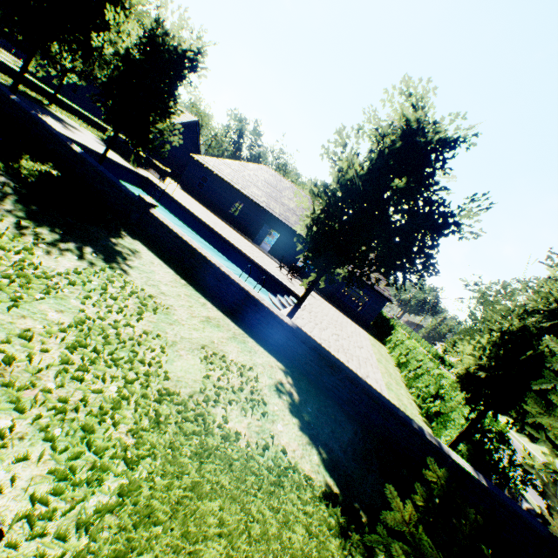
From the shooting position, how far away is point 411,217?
731 centimetres

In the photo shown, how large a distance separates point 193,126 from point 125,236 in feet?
117

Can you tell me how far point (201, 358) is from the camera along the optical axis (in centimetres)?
481

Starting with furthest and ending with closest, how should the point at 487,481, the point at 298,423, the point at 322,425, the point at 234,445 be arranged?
the point at 487,481 → the point at 322,425 → the point at 298,423 → the point at 234,445

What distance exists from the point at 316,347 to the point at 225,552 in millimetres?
4948

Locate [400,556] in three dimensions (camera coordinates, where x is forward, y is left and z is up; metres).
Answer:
(2.56, -1.12, -2.55)

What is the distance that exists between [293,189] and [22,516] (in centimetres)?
3277

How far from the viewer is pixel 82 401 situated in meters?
2.85

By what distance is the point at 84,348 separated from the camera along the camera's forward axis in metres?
3.36

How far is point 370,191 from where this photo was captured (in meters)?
7.36

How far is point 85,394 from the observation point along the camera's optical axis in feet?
9.58

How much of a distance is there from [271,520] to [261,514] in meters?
0.12

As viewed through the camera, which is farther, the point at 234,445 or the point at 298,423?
the point at 298,423

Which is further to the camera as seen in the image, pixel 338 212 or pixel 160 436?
pixel 338 212

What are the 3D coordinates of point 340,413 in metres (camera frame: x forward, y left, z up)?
(6.54, -1.44, -3.16)

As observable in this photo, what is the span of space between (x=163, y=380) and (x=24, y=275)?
7.77 feet

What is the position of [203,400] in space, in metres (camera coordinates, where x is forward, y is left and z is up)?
(3.97, 1.07, -1.73)

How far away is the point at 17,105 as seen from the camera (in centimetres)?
974

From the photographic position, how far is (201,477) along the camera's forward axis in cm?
294

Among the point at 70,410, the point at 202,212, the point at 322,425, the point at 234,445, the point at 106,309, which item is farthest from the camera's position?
the point at 202,212

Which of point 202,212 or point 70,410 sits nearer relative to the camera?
point 70,410

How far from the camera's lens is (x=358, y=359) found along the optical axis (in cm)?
1270

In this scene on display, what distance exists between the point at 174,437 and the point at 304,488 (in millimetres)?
1880
